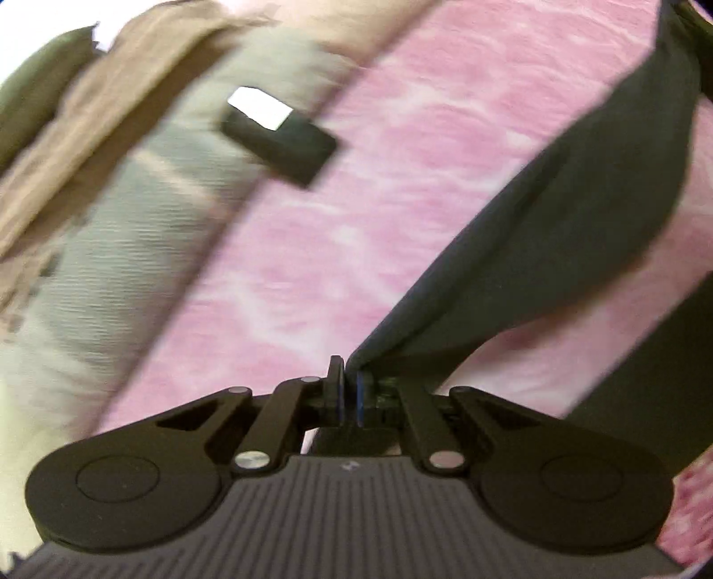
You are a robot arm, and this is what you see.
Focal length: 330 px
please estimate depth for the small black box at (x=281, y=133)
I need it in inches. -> 14.8 in or so.
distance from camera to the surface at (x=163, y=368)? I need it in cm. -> 43.0 cm from the camera.
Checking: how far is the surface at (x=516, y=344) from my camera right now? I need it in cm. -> About 23.1 cm from the camera.
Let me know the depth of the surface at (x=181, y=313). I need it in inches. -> Close to 17.3 in.
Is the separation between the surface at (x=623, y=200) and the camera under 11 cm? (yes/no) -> No
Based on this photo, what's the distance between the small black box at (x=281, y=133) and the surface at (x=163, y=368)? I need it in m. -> Estimated: 0.372 m.
